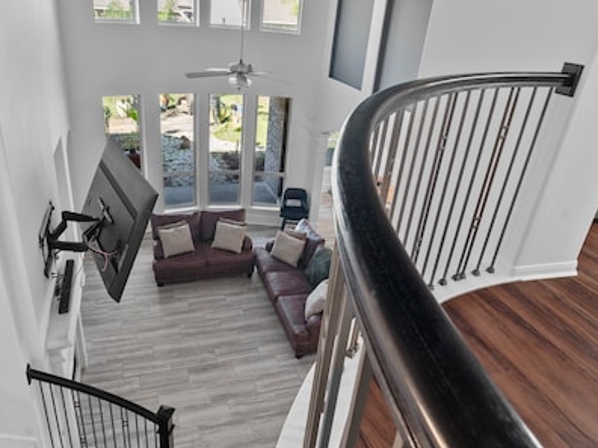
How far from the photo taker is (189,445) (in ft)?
16.1

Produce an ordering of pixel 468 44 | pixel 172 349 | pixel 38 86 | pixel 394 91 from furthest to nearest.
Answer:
1. pixel 172 349
2. pixel 38 86
3. pixel 468 44
4. pixel 394 91

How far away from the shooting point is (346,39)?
7704mm

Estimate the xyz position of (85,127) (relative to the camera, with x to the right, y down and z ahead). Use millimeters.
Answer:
(-3438, -1551, 7431)

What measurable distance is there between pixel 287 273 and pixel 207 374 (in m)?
2.05

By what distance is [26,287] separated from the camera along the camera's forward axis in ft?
9.84

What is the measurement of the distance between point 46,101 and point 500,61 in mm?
4043

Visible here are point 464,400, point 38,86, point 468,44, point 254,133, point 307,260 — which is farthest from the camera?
point 254,133

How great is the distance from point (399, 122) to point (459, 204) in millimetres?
1629

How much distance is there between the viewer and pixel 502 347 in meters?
2.04

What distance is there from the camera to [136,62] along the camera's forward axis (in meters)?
7.48

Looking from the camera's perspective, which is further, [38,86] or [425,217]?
[38,86]

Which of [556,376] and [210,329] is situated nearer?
[556,376]

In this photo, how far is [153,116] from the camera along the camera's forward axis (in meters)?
7.98

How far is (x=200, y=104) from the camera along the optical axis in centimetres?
831

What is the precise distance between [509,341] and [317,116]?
280 inches

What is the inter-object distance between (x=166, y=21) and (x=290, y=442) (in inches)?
290

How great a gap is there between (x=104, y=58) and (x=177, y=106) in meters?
1.45

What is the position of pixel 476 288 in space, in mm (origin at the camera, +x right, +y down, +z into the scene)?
(880, 324, 2427)

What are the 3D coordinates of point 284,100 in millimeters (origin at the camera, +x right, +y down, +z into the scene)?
(-284, -2293, 8779)

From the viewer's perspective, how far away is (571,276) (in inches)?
104

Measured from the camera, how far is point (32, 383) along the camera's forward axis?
318 centimetres

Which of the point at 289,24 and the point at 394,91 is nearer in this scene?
the point at 394,91
